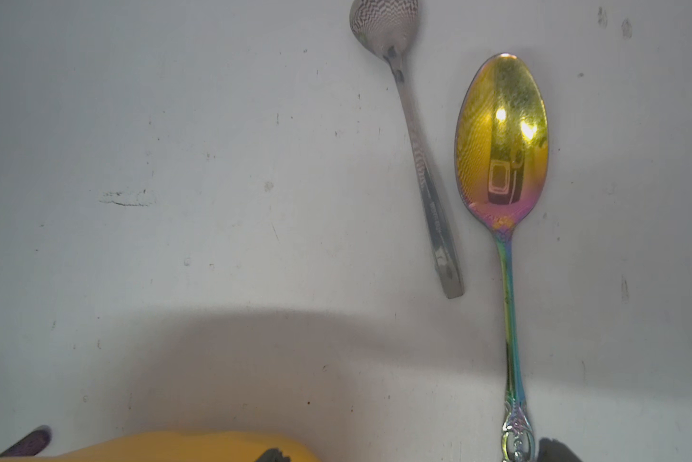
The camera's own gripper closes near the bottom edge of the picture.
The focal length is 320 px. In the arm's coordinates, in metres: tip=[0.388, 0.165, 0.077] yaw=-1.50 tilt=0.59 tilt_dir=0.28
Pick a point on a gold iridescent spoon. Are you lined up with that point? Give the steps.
Gold iridescent spoon: at (501, 135)
Going straight down, the gripper lands at: (413, 398)
Offset right in the image ≈ 0.042 m
Offset up in the image ≈ 0.116 m
Image right, in the arm's axes = (cos(yaw), sin(yaw)) = (cos(-1.50), sin(-1.50)) = (0.071, -0.997)
Image up, in the arm's axes = (-sin(yaw), cos(yaw)) = (0.997, 0.071)
Move = offset right × image right + offset up × image up = 0.042 × (0.071, -0.997) + 0.116 × (0.997, 0.071) = (0.119, -0.034) m
Goal = tip + move = (0.388, 0.165) + (0.119, -0.034) = (0.507, 0.131) m
Distance to move = √(0.119² + (-0.034)²) = 0.124 m
Lined up (within 0.02 m)? 0.124 ≥ 0.02, so no
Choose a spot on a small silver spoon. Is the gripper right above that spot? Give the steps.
Small silver spoon: at (416, 140)
Going straight down, the gripper lands at: (413, 398)
Offset right in the image ≈ 0.002 m
Offset up in the image ≈ 0.127 m
Image right, in the arm's axes = (cos(yaw), sin(yaw)) = (cos(-1.50), sin(-1.50)) = (0.071, -0.997)
Image up, in the arm's axes = (-sin(yaw), cos(yaw)) = (0.997, 0.071)
Move = offset right × image right + offset up × image up = 0.002 × (0.071, -0.997) + 0.127 × (0.997, 0.071) = (0.127, 0.007) m
Goal = tip + move = (0.388, 0.165) + (0.127, 0.007) = (0.515, 0.172) m
Distance to move = √(0.127² + 0.007²) = 0.127 m
Lined up (within 0.02 m)? 0.127 ≥ 0.02, so no
